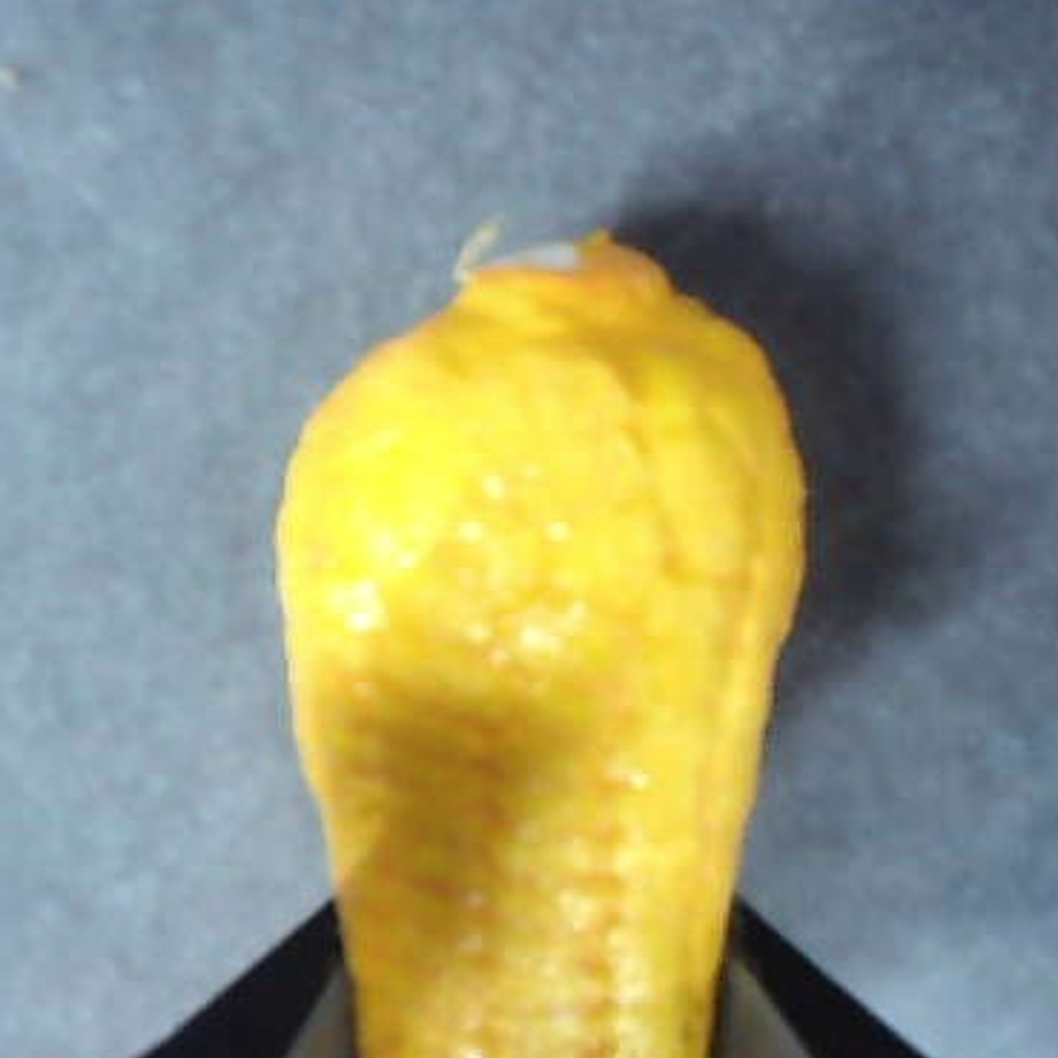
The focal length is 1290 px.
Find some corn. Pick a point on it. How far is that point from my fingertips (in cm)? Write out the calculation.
Where the fingertips would meet: pixel (549, 927), depth ≈ 13.4 cm
Corn: pixel (543, 511), depth ≈ 9.0 cm
Ahead = object depth − fingertip depth = 9.0 − 13.4 = -4.4 cm
Right of the fingertips ≈ 0.0 cm
Down from the fingertips ≈ -3.8 cm
Straight-line distance = √(ahead² + right² + down²) = √((-4.4)² + 0.0² + (-3.8)²) = 5.8 cm
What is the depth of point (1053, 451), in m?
0.12
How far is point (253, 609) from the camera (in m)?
0.14
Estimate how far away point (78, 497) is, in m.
0.14
